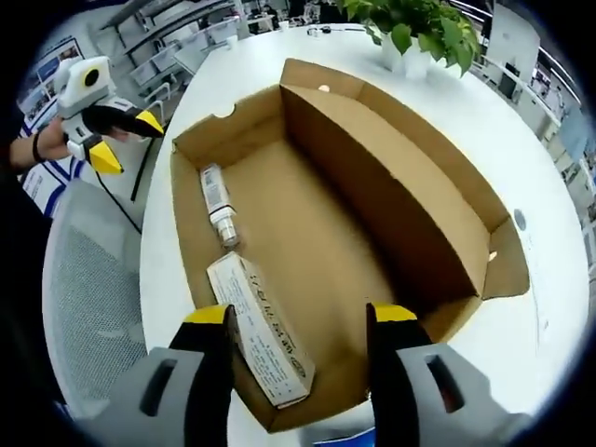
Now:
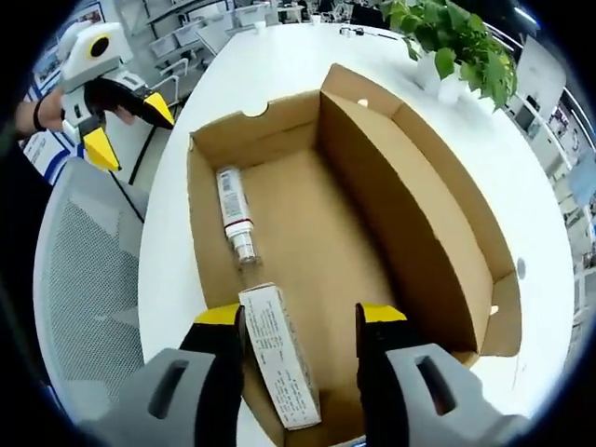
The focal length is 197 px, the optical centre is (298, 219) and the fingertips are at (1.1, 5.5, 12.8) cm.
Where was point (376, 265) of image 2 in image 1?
[358, 234]
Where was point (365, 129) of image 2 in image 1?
[327, 112]
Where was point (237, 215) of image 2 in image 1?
[219, 203]
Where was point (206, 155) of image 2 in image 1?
[189, 157]
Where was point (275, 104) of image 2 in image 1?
[241, 103]
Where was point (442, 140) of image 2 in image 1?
[411, 109]
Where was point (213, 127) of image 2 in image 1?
[191, 131]
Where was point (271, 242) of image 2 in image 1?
[254, 226]
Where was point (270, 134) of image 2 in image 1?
[242, 131]
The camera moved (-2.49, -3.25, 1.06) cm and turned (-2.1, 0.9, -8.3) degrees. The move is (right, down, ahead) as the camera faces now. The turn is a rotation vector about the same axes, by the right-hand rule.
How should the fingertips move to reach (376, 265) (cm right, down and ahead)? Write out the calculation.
In image 1: (358, 234)
Lens distortion: too large to triangulate
Estimated depth ≈ 18.7 cm
Right of the camera ≈ 8.0 cm
Down from the camera ≈ 4.7 cm
From the fingertips = (right, down, depth) − fingertips = (8.0, 4.7, 18.7) − (1.1, 5.5, 12.8) = (6.9, -0.8, 5.9) cm
Is that point where the fingertips would close? no
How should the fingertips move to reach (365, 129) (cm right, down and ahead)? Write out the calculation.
In image 1: (327, 112)
Lens distortion: too large to triangulate
Estimated depth ≈ 15.5 cm
Right of the camera ≈ 5.9 cm
Down from the camera ≈ -8.0 cm
From the fingertips = (right, down, depth) − fingertips = (5.9, -8.0, 15.5) − (1.1, 5.5, 12.8) = (4.8, -13.5, 2.7) cm
Is that point where the fingertips would close? no
